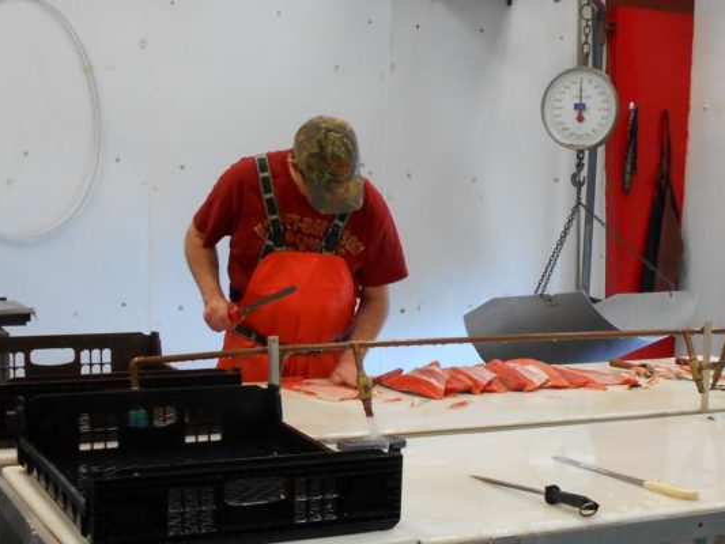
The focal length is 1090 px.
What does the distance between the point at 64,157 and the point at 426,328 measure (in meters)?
1.93

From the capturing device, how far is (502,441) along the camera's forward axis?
8.13 ft

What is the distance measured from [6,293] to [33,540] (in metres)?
2.68

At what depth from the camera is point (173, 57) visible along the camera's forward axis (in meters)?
4.46

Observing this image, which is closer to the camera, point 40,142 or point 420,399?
point 420,399

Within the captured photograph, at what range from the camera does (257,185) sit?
3.30m

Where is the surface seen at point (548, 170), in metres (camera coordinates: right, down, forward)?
(0.95, -0.52, 5.54)

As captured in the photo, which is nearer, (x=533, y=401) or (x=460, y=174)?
(x=533, y=401)

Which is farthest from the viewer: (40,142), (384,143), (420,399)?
(384,143)

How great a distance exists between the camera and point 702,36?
5.64 m

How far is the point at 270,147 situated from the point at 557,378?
6.71 feet

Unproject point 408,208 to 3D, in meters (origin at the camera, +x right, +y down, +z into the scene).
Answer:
(0.22, -0.30, 5.14)

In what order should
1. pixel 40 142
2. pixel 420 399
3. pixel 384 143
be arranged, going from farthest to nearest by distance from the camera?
pixel 384 143 > pixel 40 142 > pixel 420 399

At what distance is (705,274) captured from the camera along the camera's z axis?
223 inches

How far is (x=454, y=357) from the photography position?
5419 millimetres

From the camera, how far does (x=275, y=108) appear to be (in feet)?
15.4

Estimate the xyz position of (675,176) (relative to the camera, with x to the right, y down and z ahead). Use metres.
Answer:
(1.66, -0.51, 5.76)

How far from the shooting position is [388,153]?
5.03 m

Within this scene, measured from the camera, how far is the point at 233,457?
2.03 metres

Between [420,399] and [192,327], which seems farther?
[192,327]

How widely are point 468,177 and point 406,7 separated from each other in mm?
882

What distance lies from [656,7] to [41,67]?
315 centimetres

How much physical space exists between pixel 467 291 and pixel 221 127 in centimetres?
155
